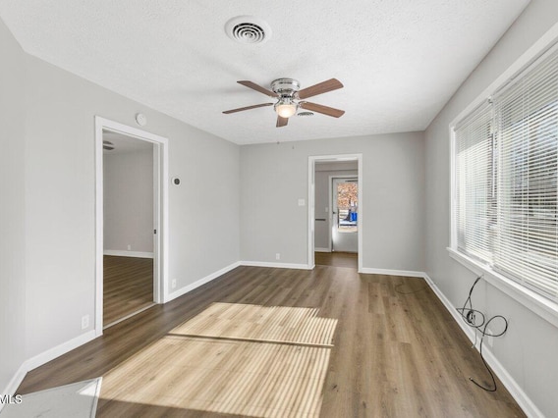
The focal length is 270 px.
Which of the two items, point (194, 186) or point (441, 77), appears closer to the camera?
point (441, 77)

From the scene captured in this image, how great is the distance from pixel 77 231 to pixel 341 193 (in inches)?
305

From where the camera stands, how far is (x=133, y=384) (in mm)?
2004

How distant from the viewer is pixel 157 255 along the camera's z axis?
11.9 ft

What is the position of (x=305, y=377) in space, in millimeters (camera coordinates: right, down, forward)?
(202, 1295, 2073)

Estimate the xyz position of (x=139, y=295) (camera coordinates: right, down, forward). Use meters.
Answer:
(-2.02, 1.26, 3.94)

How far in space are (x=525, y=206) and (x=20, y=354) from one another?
3.78 m

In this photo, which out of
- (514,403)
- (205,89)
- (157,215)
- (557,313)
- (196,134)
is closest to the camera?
(557,313)

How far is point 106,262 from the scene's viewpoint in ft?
20.3

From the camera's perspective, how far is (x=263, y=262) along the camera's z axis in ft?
18.5

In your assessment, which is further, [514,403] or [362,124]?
[362,124]

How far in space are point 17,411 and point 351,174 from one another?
7337mm

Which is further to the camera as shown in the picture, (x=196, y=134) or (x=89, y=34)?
(x=196, y=134)

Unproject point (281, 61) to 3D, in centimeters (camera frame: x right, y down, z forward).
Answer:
(2, -125, 229)

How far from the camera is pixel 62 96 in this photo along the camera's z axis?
2.44 meters

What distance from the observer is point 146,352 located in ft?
7.98

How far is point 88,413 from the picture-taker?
1721mm

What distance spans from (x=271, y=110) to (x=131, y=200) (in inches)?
198

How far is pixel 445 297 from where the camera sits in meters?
3.44

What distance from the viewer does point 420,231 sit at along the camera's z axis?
186 inches

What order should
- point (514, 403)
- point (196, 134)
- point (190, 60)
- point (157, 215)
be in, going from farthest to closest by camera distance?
1. point (196, 134)
2. point (157, 215)
3. point (190, 60)
4. point (514, 403)

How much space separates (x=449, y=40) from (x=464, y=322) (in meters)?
2.60

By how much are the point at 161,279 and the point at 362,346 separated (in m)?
2.63
